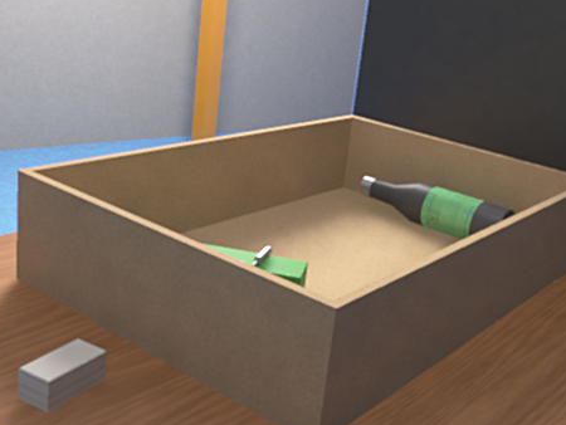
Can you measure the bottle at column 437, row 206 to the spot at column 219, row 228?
30.4 cm.
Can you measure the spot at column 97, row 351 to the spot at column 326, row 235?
45.9 cm.
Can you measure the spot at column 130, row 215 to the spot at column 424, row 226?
54.6 cm.
